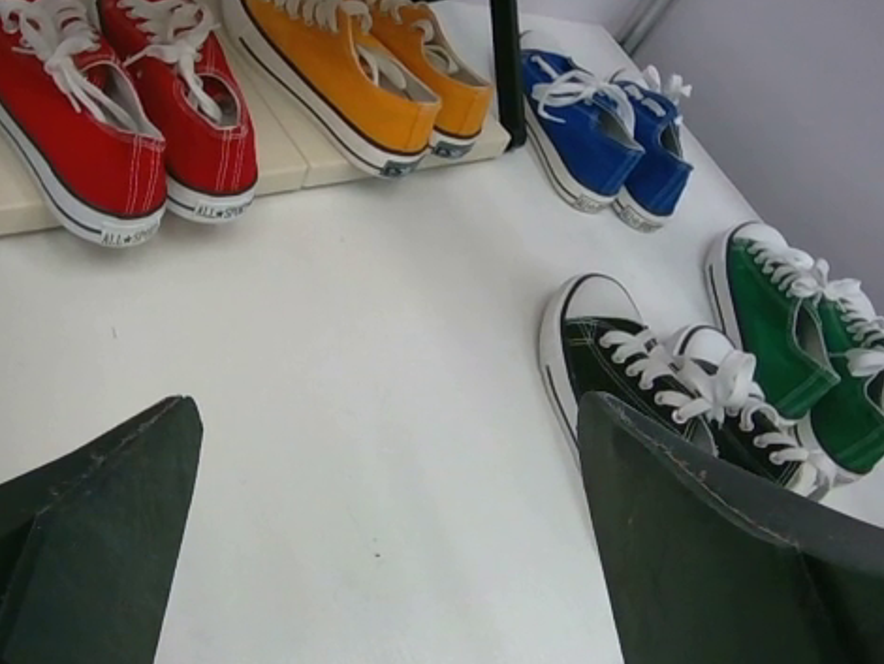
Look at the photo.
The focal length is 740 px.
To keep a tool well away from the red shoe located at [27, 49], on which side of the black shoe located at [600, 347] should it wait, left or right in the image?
Right.
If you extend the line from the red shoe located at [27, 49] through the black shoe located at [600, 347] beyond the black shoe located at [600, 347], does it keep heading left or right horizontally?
Right.
